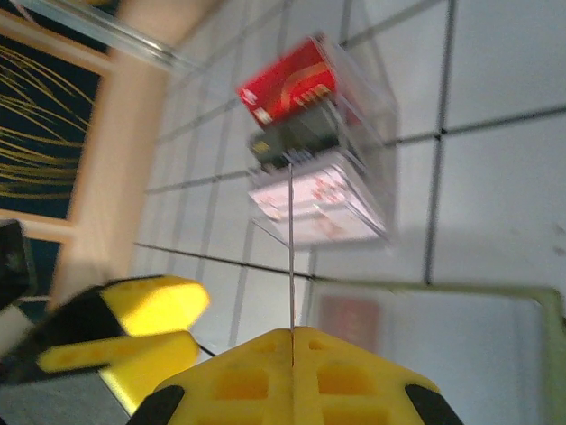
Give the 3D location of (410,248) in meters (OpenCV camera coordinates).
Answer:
(0.079, 0.022, 0.219)

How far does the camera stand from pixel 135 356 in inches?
5.65

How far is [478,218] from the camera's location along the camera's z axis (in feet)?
0.625

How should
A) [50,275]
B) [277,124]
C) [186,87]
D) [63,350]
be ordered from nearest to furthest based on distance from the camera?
[63,350]
[277,124]
[186,87]
[50,275]

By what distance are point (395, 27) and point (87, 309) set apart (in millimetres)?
285

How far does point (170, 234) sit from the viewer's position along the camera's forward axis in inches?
21.43

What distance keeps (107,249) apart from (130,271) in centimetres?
10.1

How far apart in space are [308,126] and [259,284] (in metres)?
0.166

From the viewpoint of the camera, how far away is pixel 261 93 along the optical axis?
259 mm

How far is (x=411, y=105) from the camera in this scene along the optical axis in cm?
24.0

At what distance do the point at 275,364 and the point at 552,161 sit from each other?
17.3cm

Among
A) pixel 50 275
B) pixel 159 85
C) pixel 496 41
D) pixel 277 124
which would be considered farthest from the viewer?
pixel 159 85

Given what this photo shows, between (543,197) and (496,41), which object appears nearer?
(543,197)

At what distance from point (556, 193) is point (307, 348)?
0.510 feet

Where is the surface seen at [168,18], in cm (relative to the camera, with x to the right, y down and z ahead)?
(-22.2, -37.5, 68.8)

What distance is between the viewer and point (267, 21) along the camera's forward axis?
1.420ft

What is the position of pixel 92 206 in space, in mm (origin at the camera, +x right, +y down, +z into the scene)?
(-388, -13, 721)

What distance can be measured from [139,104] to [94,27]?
0.162 meters

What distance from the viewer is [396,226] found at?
0.757 ft

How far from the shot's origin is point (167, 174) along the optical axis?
61.7 cm

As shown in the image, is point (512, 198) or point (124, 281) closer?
point (512, 198)

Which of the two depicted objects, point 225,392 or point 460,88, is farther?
point 460,88

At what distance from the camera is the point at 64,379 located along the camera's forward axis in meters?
0.133
